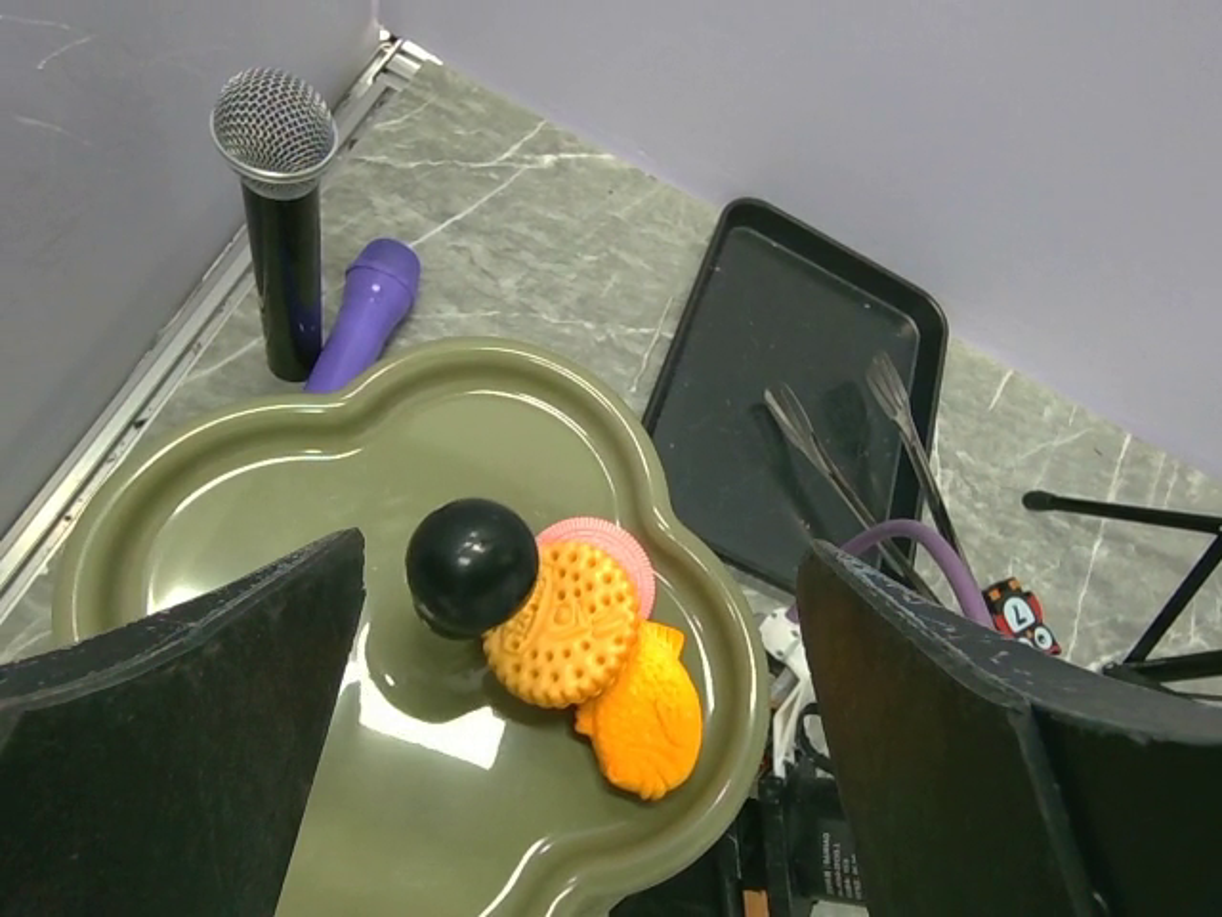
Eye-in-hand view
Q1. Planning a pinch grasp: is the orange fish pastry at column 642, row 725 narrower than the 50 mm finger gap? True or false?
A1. True

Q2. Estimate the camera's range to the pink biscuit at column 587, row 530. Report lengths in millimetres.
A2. It's roughly 243 mm from the lens.

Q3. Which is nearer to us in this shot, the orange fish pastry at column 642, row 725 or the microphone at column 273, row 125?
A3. I'd say the orange fish pastry.

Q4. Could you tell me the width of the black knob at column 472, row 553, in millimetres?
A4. Looks like 29 mm.

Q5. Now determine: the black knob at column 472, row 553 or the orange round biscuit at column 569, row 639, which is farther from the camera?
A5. It's the orange round biscuit.

